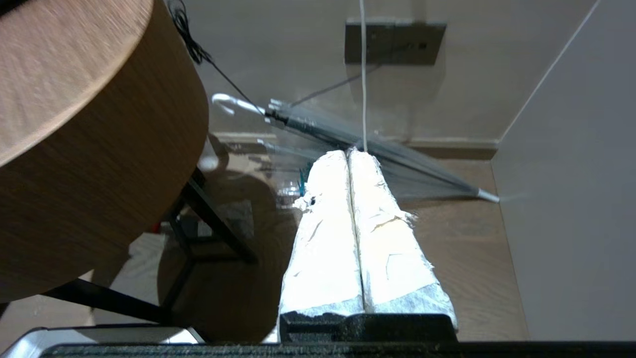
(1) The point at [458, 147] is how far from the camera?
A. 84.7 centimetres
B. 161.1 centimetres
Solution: A. 84.7 centimetres
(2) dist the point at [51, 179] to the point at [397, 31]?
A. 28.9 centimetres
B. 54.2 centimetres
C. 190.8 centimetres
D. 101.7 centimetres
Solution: B. 54.2 centimetres
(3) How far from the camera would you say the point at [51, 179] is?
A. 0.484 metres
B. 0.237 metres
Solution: B. 0.237 metres
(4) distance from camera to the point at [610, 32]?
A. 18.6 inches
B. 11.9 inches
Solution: A. 18.6 inches
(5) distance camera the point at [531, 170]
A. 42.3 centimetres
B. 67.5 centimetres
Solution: B. 67.5 centimetres
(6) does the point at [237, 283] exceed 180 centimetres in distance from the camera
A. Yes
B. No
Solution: B. No
